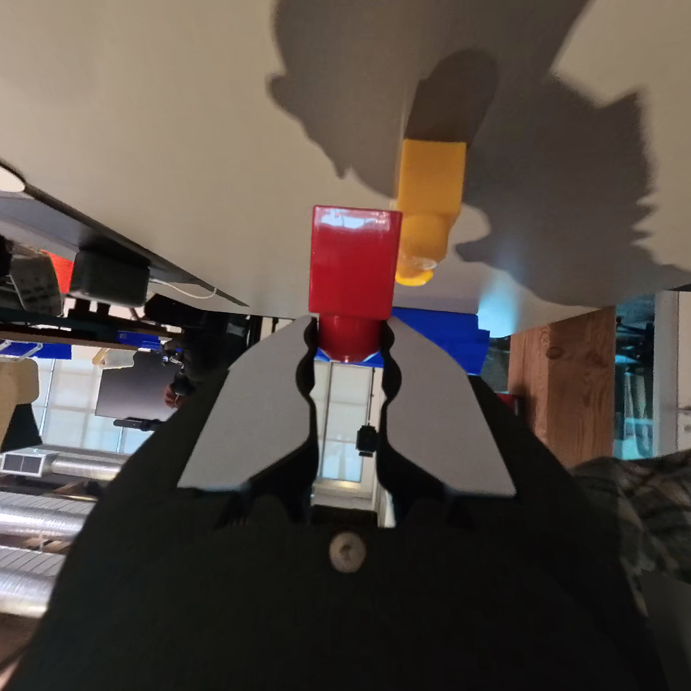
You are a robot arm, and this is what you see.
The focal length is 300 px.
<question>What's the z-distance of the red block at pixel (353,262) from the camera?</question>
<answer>The z-distance from the camera to the red block at pixel (353,262) is 10.9 cm.</answer>
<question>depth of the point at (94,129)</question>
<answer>The distance between the lens and the point at (94,129) is 17.2 cm.</answer>
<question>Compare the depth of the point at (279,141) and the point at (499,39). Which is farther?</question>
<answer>Between the point at (279,141) and the point at (499,39), the one lying at greater depth is the point at (279,141).</answer>
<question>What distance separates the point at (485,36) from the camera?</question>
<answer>The z-distance from the camera to the point at (485,36) is 10.3 cm.</answer>
